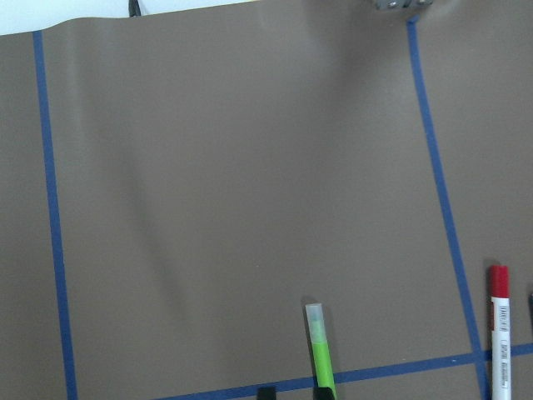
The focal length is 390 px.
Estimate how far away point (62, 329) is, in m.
0.386
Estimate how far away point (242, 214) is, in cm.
39.8
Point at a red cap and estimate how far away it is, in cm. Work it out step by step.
Pixel: (498, 271)
Edges: (499, 265), (499, 297)
Apparent size = 297 - 265 = 32 px
Real size ≈ 3.1 cm
Distance from the camera = focal length * real size / apparent size = 390 * 3.1 / 32 = 37.8 cm
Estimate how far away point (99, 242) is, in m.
0.394
